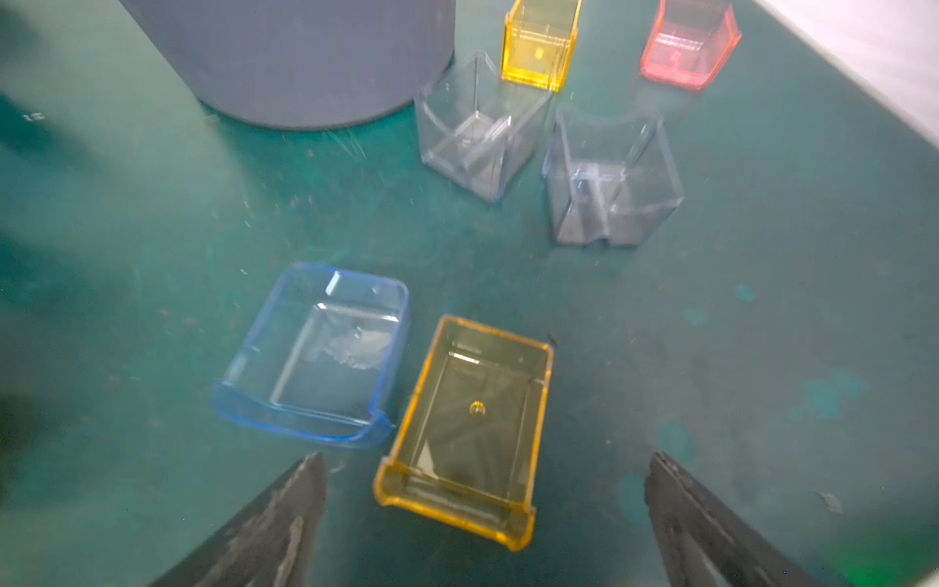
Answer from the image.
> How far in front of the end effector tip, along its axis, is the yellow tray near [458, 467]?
2.3cm in the pointing direction.
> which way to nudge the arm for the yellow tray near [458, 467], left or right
Left.
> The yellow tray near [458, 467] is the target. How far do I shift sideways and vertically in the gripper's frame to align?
It's 1.0cm left and 2.9cm down.
